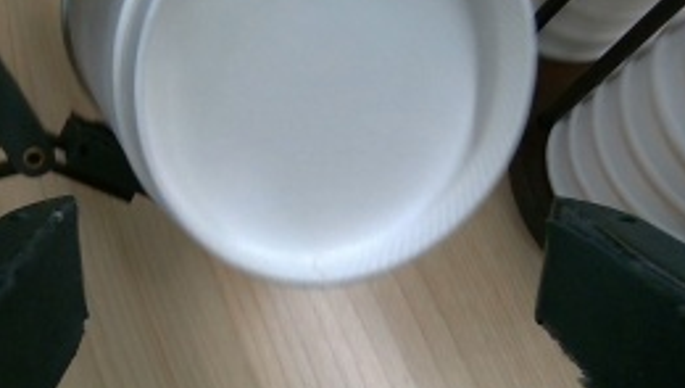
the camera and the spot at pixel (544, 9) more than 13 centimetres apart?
Yes.
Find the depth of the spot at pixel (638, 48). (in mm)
219
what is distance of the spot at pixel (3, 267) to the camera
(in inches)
2.6
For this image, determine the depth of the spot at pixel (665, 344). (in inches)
2.9
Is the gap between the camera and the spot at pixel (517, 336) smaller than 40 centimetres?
Yes.
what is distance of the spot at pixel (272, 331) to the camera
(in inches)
8.1
